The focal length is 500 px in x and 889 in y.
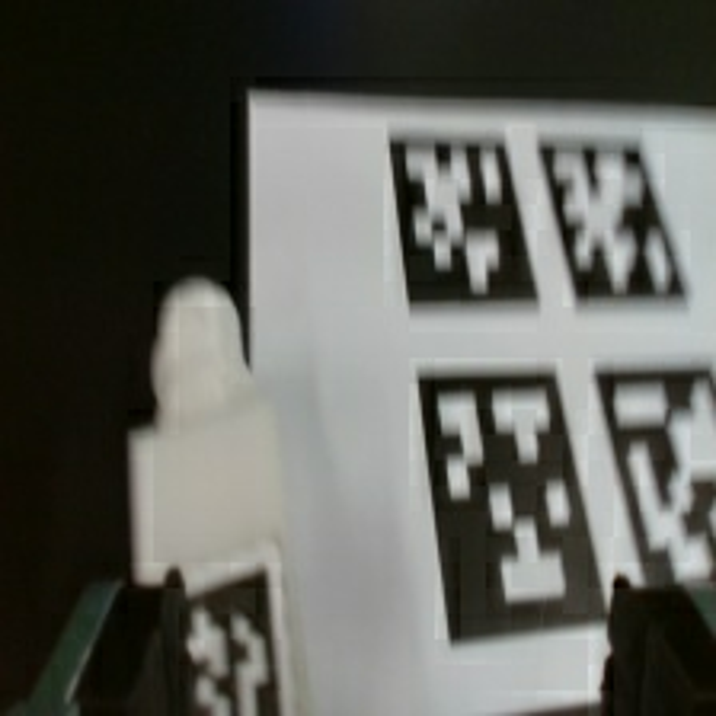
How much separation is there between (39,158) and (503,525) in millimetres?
163

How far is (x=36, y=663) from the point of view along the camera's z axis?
118 mm

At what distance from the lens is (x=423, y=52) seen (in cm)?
21.7

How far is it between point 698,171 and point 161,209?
21.7cm

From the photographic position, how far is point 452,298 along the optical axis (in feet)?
0.567

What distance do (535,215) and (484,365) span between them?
0.049m

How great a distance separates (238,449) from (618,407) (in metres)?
0.125

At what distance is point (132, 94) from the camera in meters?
0.185

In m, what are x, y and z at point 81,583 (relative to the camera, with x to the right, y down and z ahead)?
(-0.070, 0.032, 0.126)

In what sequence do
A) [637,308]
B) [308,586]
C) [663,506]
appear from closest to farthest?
[308,586] → [663,506] → [637,308]

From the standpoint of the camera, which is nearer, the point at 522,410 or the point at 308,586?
the point at 308,586

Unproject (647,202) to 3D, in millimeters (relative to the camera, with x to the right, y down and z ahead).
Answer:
(114, -34, 204)

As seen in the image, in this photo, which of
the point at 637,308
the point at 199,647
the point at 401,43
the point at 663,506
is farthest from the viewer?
the point at 401,43

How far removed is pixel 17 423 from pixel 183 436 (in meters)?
0.061

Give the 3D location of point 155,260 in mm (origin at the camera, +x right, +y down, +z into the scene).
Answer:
(-66, -16, 161)

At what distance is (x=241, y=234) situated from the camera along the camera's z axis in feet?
0.557

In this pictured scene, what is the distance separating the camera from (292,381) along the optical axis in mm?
153

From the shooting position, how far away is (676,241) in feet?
0.654

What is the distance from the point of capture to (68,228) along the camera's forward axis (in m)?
0.161

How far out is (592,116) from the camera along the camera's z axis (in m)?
0.218

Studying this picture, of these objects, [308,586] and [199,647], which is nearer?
[199,647]

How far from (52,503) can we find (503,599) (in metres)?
0.120

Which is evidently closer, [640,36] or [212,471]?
[212,471]
